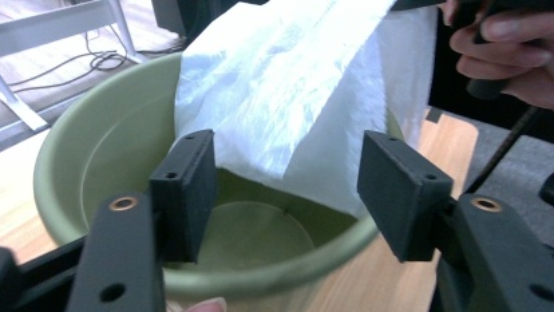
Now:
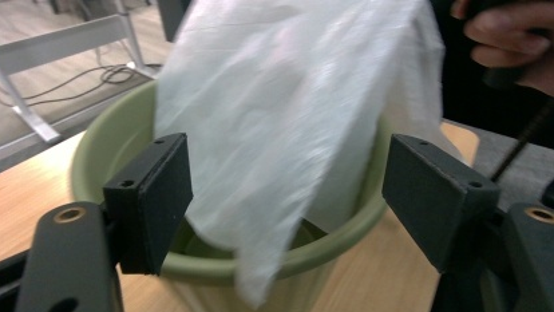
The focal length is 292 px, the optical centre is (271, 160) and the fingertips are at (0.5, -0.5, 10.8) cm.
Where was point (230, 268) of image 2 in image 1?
[228, 281]
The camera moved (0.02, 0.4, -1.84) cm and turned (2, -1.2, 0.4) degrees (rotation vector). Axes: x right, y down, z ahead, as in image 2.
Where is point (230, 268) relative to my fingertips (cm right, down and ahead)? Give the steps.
Match in image 1: (228, 281)
Lens distortion: small
Without the rotation = (228, 281) rotated by (-2, 1.2, -0.4) degrees = (235, 293)
Shift in y = 293 − 268 = 25 px
Pixels from centre = 293 − 160 = 133 px
Depth = (focal length × move down − pixels from centre × move ahead) / shift = (292 × 0.4 − 133 × (-1.84)) / 25 = (116.8 − (-244.72)) / 25 = 361.52 / 25 = 14.5 cm
Right of the camera = (x − centre x) × depth / focal length = (230 − 271) × 14.5 / 292 = -2.0 cm
Down from the camera = (y − centre y) × depth / focal length = (268 − 160) × 14.5 / 292 = 5.4 cm
From the fingertips = (right, down, depth) − fingertips = (-2.0, 5.4, 14.5) − (0.5, -0.5, 10.8) = (-2.5, 5.9, 3.7) cm
Is that point where the fingertips would close? no
